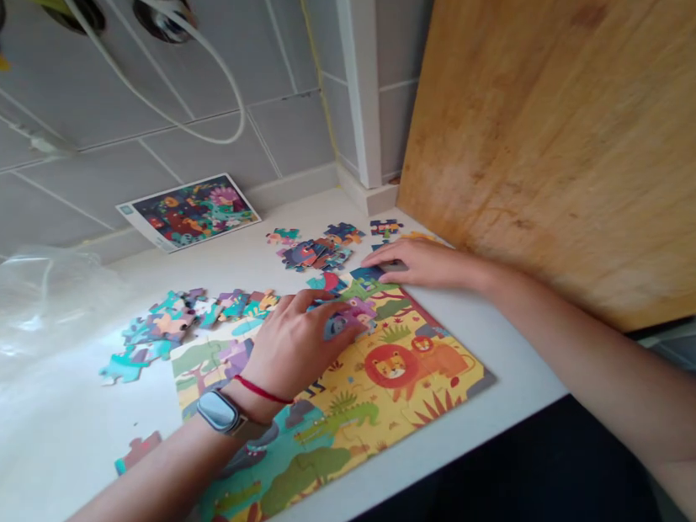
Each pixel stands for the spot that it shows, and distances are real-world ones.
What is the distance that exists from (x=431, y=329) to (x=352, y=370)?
111 mm

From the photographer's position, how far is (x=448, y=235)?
1.271 ft

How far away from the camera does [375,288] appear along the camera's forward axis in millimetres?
365

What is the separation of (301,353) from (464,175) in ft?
1.020

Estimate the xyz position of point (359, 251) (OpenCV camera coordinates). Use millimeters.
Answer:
(19, -21, 413)

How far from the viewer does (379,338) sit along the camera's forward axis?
0.320 meters

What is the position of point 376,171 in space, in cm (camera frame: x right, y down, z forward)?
(4.5, -18.3, 39.8)

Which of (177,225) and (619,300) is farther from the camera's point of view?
(177,225)

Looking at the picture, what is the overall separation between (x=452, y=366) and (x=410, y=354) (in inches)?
1.79

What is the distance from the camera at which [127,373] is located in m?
0.341

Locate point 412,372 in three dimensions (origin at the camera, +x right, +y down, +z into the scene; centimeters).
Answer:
(7.1, 16.1, 29.2)

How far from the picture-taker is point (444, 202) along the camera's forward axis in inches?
14.00

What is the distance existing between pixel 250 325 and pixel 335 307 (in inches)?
5.27

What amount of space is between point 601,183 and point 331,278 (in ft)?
1.018

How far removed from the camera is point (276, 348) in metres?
0.251

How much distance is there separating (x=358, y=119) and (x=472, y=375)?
41.0 centimetres

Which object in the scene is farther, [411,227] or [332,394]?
[411,227]

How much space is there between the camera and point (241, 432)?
0.210m

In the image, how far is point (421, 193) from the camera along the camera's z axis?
391 mm

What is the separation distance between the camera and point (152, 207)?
0.412 meters
